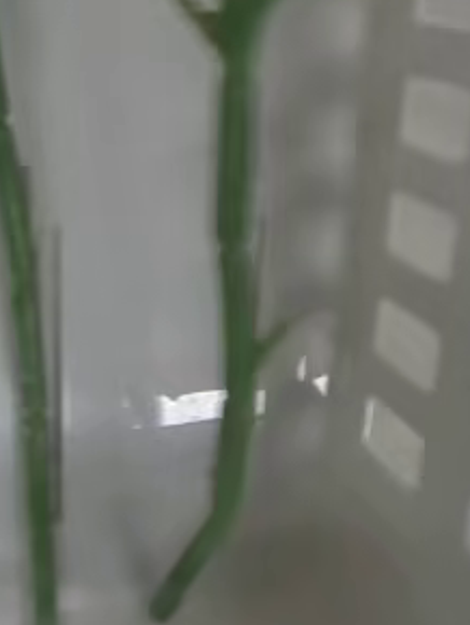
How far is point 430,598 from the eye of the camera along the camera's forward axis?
0.643 feet

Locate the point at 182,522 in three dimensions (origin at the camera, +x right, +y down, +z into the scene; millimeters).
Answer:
(-14, 52, 217)

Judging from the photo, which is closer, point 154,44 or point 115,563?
point 154,44

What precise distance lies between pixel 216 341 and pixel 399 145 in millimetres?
61

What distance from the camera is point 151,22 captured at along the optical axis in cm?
16.5

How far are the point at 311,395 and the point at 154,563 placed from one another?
0.06 meters

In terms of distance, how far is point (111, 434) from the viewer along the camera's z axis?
199mm

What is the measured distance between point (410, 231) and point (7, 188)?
8.5 cm

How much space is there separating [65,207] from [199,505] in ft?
0.28

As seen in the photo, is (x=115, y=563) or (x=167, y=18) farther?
(x=115, y=563)

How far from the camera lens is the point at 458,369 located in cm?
17.7

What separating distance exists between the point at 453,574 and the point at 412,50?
0.362 feet

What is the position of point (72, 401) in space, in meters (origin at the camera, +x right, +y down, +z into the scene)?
(-0.037, 0.020, 0.193)

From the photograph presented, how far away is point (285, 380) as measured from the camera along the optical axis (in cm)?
21.1

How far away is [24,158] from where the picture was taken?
0.17 meters

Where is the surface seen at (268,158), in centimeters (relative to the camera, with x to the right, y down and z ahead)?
(0.7, -3.4, 18.6)

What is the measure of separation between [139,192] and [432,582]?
10.7cm

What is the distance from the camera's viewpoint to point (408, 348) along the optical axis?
19.1cm

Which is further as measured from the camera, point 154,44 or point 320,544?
point 320,544

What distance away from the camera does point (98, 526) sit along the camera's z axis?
208 millimetres

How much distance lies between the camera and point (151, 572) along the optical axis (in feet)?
0.72
